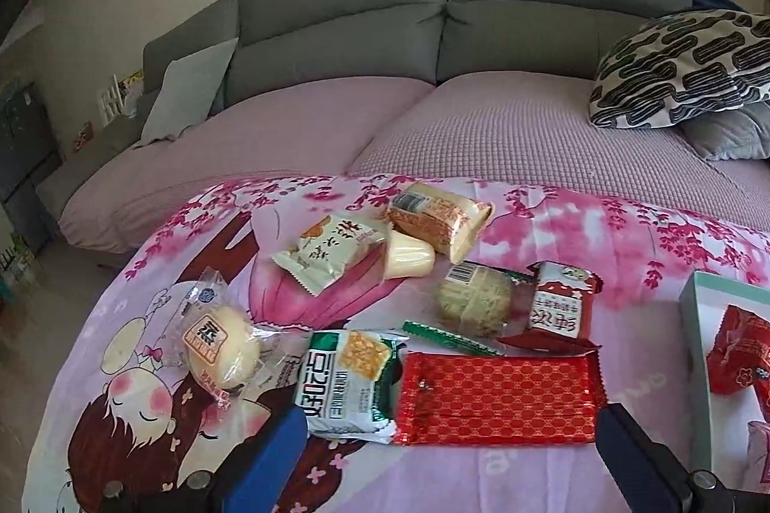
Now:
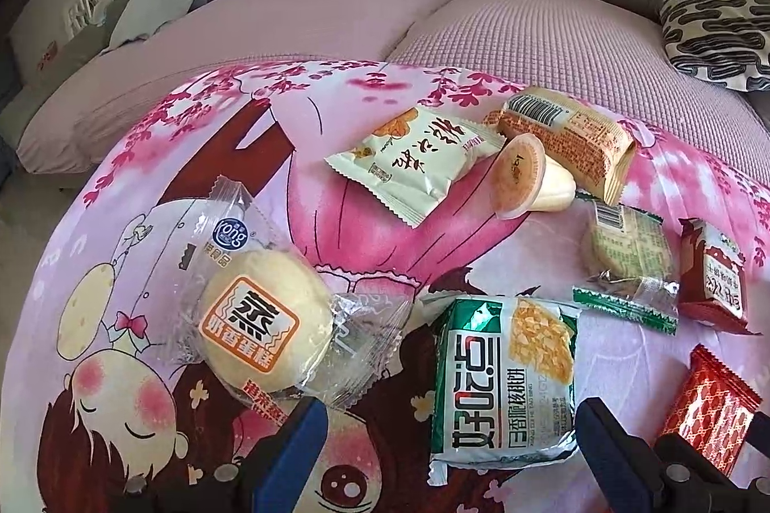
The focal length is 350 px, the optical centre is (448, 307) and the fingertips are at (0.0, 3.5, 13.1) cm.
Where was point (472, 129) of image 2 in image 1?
[369, 225]
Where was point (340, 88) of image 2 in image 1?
[297, 202]
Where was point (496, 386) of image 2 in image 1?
[328, 381]
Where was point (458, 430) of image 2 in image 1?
[302, 406]
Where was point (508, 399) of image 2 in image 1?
[333, 389]
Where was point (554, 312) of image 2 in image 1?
[376, 337]
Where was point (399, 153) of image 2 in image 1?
[313, 249]
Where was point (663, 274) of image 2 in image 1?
[488, 313]
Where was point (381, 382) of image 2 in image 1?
[283, 388]
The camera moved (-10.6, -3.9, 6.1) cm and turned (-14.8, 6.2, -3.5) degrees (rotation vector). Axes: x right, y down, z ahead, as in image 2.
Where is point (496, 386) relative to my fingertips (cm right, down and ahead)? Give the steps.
In image 1: (328, 381)
Lens distortion: small
With the camera's turn undone = (328, 381) rotated by (14.8, -6.2, 3.5) degrees = (285, 282)
Disparity in x = 285 - 496 = -211 px
Pixels from centre = 285 - 448 = -163 px
Depth = (focal length × move right - pixels from centre × move ahead) / disparity = (350 × (-10.6) - (-163) × 6.1) / (-211) = (-3710 - (-994.3)) / (-211) = -2715.7 / (-211) = 12.9 cm
Right of the camera = (x - centre x) × depth / focal length = (496 - 448) × 12.9 / 350 = 1.8 cm
Down from the camera = (y - centre y) × depth / focal length = (386 - 307) × 12.9 / 350 = 2.9 cm
Offset = (right, down, depth) - fingertips = (1.8, 2.9, 12.9) - (0.0, 3.5, 13.1) = (1.8, -0.6, -0.2) cm
Between the fingers? yes
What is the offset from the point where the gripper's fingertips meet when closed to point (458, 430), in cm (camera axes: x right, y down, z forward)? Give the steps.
In image 1: (302, 406)
Lens distortion: too large to triangulate
Estimated depth ≈ 11.4 cm
Right of the camera ≈ 0.3 cm
Down from the camera ≈ 4.2 cm
Offset = (right, down, depth) - fingertips = (0.3, 4.2, 11.4) - (0.0, 3.5, 13.1) = (0.3, 0.7, -1.7) cm
Between the fingers? yes
